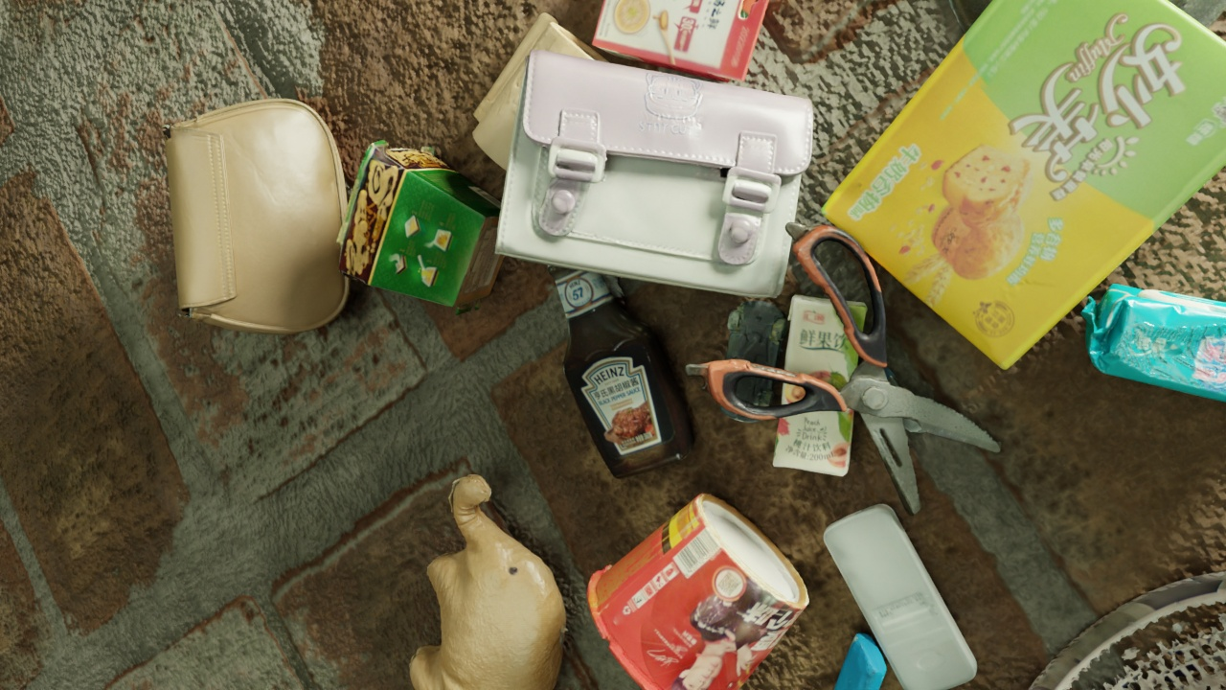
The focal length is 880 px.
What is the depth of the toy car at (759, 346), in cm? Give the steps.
Edge pixels: (772, 302), (754, 400)
True size across the line of sight: about 7.5 cm
Apparent size = sqrt((772 - 754)^2 + (400 - 302)^2) = 100 px
Depth = focal length * true size / apparent size = 880 * 7.5 / 100 = 66.0 cm
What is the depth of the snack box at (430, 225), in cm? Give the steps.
Edge pixels: (346, 214), (501, 257)
True size across the line of sight: about 13.3 cm
Apparent size = sqrt((501 - 346)^2 + (257 - 214)^2) = 161 px
Depth = focal length * true size / apparent size = 880 * 13.3 / 161 = 72.7 cm
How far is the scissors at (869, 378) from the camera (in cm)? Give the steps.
Edge pixels: (793, 246), (998, 451)
True size across the line of sight: about 19.3 cm
Apparent size = sqrt((998 - 793)^2 + (451 - 246)^2) = 290 px
Depth = focal length * true size / apparent size = 880 * 19.3 / 290 = 58.6 cm
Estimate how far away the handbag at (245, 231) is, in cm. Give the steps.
Edge pixels: (257, 100), (257, 332)
True size across the line of sight: about 20.7 cm
Apparent size = 332 - 100 = 232 px
Depth = focal length * true size / apparent size = 880 * 20.7 / 232 = 78.5 cm
